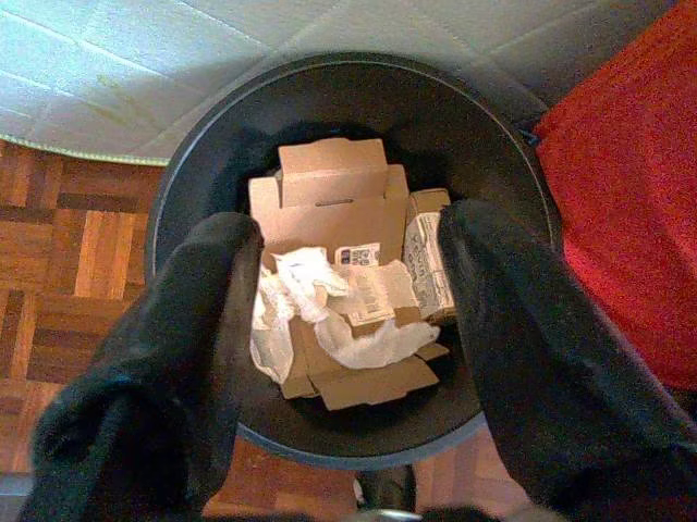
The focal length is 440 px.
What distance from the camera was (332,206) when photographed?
16.79 inches

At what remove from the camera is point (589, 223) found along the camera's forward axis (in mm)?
279

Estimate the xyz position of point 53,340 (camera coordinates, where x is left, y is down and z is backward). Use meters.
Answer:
(0.410, 0.119, -0.612)

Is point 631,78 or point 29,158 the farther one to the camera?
point 29,158

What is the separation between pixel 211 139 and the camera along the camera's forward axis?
1.102 feet

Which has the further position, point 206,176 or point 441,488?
point 441,488

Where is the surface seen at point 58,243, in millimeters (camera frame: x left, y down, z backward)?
(416, -18, -629)

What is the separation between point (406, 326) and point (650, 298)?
0.691 ft

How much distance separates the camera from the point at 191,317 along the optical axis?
0.06 metres

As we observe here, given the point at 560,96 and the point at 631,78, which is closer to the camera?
the point at 631,78

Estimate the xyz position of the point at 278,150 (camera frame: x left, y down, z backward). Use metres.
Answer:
(0.064, -0.096, -0.401)

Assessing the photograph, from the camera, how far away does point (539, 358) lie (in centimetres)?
6.1

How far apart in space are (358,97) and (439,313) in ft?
0.70

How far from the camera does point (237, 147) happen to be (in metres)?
0.37

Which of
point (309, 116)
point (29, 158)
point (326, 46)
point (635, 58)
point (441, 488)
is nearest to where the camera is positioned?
point (635, 58)

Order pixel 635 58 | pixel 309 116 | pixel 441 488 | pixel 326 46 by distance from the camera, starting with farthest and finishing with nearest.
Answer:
pixel 441 488 → pixel 309 116 → pixel 326 46 → pixel 635 58

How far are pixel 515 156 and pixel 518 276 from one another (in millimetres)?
272

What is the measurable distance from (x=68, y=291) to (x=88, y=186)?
153 millimetres

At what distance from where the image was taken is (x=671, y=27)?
197 millimetres

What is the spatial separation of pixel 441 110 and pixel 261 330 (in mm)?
249

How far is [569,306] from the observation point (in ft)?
0.20

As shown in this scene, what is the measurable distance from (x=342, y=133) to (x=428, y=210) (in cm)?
11.4

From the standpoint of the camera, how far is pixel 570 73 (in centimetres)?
31.9
